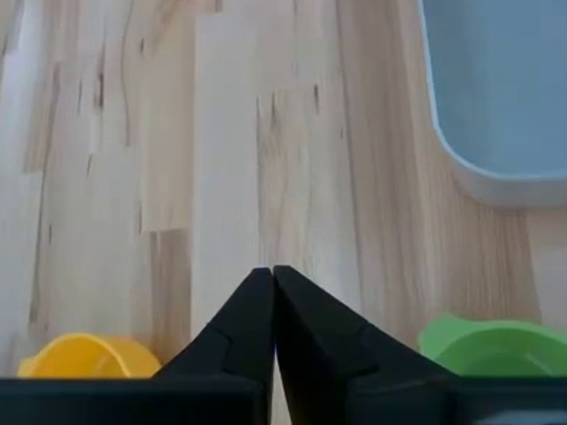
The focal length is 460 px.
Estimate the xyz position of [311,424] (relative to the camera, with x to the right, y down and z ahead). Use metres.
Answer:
(0.004, 0.035, 0.076)

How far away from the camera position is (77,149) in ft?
1.054

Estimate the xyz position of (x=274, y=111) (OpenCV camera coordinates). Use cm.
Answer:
(-0.6, -6.1, 27.7)

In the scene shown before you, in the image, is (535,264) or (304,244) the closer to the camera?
(535,264)

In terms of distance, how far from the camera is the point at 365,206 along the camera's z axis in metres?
0.248

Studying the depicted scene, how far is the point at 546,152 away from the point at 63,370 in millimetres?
270

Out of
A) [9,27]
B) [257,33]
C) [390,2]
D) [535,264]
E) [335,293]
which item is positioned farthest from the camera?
[9,27]

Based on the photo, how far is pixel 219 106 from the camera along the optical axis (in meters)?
0.290

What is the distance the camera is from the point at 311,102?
0.270 meters

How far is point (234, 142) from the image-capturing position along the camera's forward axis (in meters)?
0.281

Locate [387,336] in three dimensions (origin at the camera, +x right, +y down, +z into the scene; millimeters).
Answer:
(16, 19, 73)

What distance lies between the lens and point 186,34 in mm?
311

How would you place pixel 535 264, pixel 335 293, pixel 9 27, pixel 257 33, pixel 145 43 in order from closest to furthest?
1. pixel 535 264
2. pixel 335 293
3. pixel 257 33
4. pixel 145 43
5. pixel 9 27

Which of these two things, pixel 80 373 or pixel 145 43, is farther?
pixel 145 43

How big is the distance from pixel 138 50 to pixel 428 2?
0.195 m

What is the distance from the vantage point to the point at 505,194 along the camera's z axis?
224 mm

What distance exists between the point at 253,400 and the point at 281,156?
23.9 cm

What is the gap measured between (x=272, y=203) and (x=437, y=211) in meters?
0.086

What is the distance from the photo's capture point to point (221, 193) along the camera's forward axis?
276mm

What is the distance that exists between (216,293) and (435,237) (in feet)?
0.399

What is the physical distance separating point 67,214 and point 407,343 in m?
0.236

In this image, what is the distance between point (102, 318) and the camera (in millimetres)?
284
